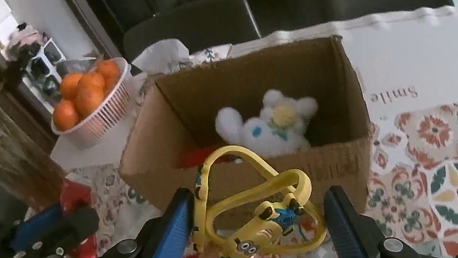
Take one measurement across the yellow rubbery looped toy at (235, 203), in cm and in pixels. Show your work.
Actual span ~ 4.8 cm
Opposite edges: (194, 209), (310, 193)
Span in pixels = sqrt((310 - 194)**2 + (209 - 193)**2) = 117 px
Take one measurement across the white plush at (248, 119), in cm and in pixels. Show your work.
Actual span ~ 10.5 cm
Opposite edges: (217, 113), (305, 130)
Span in pixels = sqrt((305 - 217)**2 + (130 - 113)**2) = 90 px
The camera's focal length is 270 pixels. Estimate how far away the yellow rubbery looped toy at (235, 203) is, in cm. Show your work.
Distance = focal length * actual span / span in pixels = 270 * 4.8 / 117 = 11.1 cm
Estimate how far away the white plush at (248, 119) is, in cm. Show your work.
Distance = focal length * actual span / span in pixels = 270 * 10.5 / 90 = 31.5 cm
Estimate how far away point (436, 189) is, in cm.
27.7
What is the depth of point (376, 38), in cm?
49.3
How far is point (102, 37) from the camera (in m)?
1.531
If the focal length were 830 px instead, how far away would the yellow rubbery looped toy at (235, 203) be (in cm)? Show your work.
Distance = focal length * actual span / span in pixels = 830 * 4.8 / 117 = 34.1 cm
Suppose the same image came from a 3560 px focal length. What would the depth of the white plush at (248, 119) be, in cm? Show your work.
Distance = focal length * actual span / span in pixels = 3560 * 10.5 / 90 = 415.3 cm
